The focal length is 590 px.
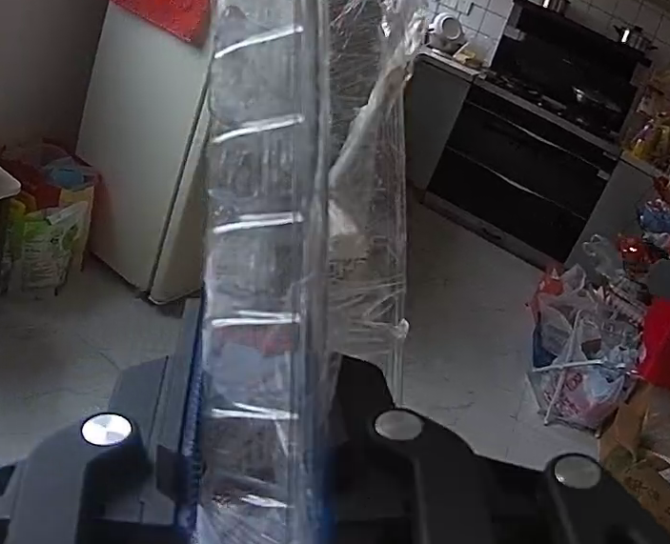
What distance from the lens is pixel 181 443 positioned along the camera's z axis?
0.265 feet

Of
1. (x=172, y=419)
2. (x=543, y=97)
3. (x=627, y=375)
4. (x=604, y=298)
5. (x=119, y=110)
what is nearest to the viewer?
(x=172, y=419)

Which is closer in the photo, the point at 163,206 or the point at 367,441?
the point at 367,441

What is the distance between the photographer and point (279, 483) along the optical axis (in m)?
0.09

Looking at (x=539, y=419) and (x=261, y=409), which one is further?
(x=539, y=419)

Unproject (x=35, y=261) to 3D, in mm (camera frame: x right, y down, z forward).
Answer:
(-827, -9, 1491)

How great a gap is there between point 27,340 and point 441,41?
2.82m

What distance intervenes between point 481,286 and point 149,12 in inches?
77.97

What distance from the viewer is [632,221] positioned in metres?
2.81

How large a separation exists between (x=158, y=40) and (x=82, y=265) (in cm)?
77.9

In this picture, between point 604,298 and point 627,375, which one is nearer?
point 627,375

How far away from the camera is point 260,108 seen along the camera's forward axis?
0.296ft

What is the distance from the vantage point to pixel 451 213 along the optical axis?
3.32 meters

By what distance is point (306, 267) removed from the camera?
86 millimetres

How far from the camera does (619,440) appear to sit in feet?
5.68

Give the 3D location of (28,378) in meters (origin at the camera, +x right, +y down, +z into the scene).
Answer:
(-0.753, 0.294, 1.320)

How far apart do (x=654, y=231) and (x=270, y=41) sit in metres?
2.70

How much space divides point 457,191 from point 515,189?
332 mm

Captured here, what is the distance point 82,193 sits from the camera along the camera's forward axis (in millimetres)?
1574

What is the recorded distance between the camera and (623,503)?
0.07m

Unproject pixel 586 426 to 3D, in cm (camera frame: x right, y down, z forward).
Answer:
(95.2, 60.3, 202.3)

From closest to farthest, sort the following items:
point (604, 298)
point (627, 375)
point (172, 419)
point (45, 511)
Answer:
point (45, 511)
point (172, 419)
point (627, 375)
point (604, 298)

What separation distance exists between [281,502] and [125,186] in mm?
1696
